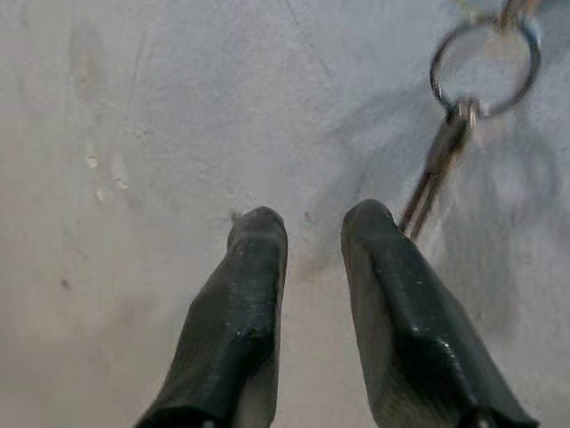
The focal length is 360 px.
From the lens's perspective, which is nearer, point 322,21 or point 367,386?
point 367,386

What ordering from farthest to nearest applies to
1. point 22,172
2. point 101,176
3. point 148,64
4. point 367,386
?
point 22,172 > point 101,176 > point 148,64 > point 367,386

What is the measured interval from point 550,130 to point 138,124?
204 mm

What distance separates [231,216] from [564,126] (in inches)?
5.49

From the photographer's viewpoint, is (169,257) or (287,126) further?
(169,257)

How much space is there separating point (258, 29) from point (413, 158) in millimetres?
88

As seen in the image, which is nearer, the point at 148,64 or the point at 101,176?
the point at 148,64

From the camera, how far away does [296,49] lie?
0.484 ft

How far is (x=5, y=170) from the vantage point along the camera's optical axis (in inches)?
13.66

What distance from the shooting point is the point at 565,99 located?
0.10 m

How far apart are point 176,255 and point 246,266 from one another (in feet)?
0.50

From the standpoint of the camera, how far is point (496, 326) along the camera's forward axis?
0.12 metres

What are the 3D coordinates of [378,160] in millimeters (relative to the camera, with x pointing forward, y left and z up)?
(136, -35, 20)

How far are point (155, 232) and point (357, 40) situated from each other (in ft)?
0.52

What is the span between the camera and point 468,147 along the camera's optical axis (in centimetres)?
11.9

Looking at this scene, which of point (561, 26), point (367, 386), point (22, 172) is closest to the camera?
point (367, 386)

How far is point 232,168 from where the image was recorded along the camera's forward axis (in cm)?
18.0

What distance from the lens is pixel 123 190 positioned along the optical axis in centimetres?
23.3

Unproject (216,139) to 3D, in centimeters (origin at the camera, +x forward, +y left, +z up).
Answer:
(18.3, 3.5, 3.7)

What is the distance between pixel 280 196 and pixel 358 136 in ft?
0.15

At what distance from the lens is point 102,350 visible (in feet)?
0.94

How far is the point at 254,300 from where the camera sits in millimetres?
63

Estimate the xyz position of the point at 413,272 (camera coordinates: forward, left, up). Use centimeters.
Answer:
(6.7, -2.4, -1.1)
